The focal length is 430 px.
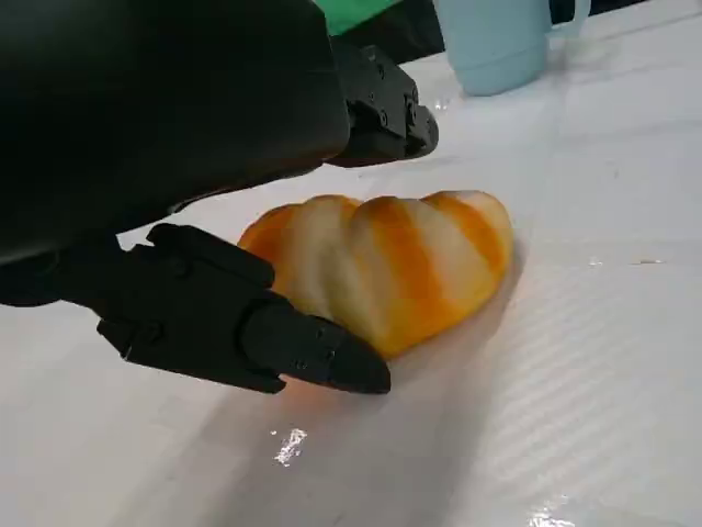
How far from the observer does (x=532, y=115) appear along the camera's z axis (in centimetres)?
27.2

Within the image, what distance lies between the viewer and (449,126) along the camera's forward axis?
30.9 centimetres

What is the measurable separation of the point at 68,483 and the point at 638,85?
34.3 cm

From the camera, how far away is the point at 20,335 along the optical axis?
29.0 cm

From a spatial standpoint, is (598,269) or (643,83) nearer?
(598,269)

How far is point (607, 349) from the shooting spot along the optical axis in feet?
0.390

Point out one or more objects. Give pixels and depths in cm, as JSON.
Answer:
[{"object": "bun", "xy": [395, 265], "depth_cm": 13.5}]

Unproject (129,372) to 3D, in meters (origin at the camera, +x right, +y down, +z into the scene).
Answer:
(-0.106, 0.051, 0.201)

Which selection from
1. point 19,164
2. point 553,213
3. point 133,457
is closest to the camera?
point 19,164

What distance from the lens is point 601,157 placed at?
201 millimetres

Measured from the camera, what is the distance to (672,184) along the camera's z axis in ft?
0.545

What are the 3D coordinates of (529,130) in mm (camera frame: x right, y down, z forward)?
(102, -81, 256)

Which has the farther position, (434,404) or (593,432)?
(434,404)

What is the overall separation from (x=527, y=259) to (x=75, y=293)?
14.3 cm

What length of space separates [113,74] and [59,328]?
10.88 inches

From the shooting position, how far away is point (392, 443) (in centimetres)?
12.0

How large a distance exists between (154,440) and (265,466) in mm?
55

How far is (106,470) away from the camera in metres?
0.153
